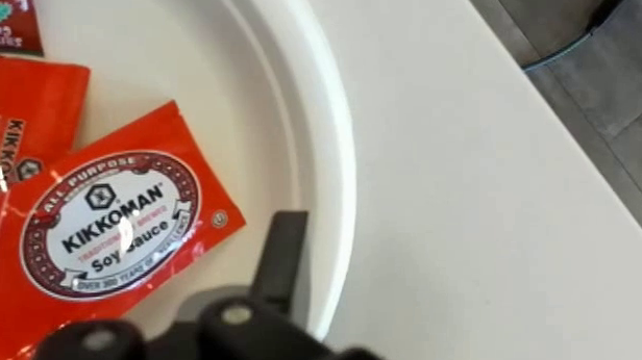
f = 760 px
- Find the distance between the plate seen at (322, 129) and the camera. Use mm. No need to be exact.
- 225 mm
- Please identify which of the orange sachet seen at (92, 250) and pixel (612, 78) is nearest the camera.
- The orange sachet seen at (92, 250)
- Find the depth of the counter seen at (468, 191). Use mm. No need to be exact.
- 253 mm
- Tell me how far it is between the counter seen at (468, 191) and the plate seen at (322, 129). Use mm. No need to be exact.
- 59 mm
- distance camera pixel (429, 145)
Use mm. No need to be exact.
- 249 mm
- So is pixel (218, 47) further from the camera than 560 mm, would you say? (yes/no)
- No
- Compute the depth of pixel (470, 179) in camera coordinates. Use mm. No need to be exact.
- 252 mm
